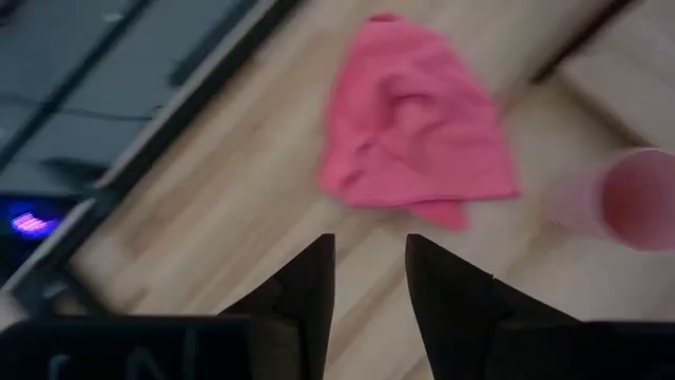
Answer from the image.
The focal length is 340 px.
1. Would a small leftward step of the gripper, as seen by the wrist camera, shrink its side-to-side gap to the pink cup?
No
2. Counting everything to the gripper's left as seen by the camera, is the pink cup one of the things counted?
No
